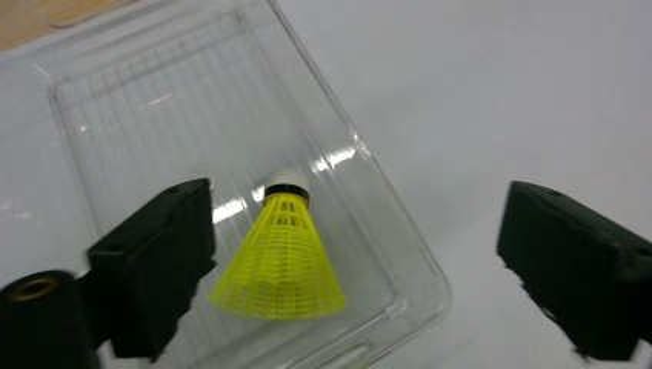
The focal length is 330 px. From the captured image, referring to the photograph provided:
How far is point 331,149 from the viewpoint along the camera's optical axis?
224 mm

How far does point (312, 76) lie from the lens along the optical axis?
0.795ft

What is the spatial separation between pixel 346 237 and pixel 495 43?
18.5 centimetres

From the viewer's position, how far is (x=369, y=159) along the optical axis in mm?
222

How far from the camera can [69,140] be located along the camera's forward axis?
231 mm

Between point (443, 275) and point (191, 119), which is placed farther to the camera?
point (191, 119)

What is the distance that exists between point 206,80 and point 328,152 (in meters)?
0.106

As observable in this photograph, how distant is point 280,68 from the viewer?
0.802 feet

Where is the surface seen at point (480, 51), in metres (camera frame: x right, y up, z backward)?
(0.115, 0.099, -0.247)

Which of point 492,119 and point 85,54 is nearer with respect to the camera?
point 492,119

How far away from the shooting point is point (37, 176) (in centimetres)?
22.4

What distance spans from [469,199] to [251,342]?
15.8 cm

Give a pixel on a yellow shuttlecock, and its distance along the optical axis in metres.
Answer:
[280, 255], 0.169 metres

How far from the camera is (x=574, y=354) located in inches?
7.26

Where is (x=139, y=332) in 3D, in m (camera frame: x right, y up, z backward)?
(-0.036, -0.029, -0.064)

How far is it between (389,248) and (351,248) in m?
0.023

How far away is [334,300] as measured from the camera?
172 mm

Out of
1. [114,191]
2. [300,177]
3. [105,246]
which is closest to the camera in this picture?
[105,246]

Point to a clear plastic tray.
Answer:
(156,100)
